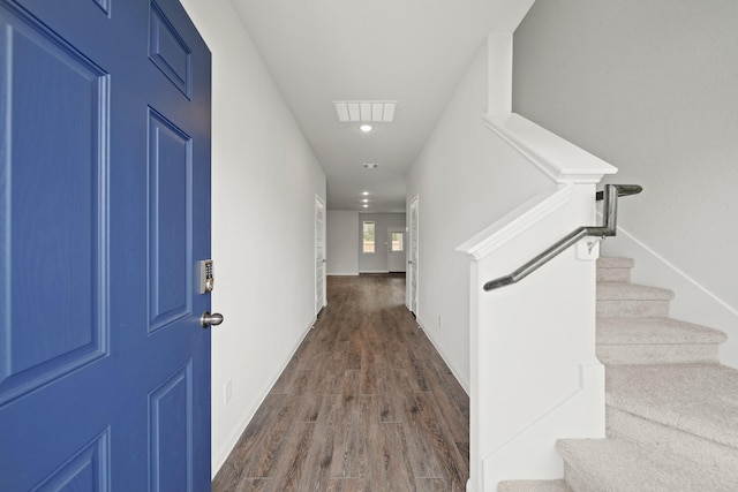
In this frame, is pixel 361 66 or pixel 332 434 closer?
pixel 332 434

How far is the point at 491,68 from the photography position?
2.09m

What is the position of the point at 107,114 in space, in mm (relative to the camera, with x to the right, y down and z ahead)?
(-571, -287, 655)

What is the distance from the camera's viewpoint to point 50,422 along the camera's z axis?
53cm

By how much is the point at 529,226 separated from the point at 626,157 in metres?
1.79

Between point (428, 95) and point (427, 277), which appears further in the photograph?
point (427, 277)

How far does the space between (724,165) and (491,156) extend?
123 centimetres

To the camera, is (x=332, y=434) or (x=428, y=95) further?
(x=428, y=95)

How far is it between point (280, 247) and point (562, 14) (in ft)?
11.3

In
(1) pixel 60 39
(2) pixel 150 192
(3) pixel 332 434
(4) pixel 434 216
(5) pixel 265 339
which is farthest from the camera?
(4) pixel 434 216

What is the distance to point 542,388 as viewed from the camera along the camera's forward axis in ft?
4.29

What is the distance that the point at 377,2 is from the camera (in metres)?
1.79

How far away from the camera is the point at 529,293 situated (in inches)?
51.5

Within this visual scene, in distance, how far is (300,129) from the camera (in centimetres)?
368

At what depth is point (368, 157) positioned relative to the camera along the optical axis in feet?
15.9

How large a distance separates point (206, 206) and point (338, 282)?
878 centimetres

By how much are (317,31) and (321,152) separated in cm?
263

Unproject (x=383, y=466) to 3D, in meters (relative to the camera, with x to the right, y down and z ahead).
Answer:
(0.08, 1.19, 1.62)

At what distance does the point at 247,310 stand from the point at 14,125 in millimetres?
1627

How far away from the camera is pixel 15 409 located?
0.47 metres

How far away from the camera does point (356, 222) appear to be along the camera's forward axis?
1234 cm

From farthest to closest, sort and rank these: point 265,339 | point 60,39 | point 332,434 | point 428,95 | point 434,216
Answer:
point 434,216 > point 428,95 > point 265,339 > point 332,434 > point 60,39

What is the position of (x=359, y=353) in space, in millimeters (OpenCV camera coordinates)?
(-110, 1198, 3346)
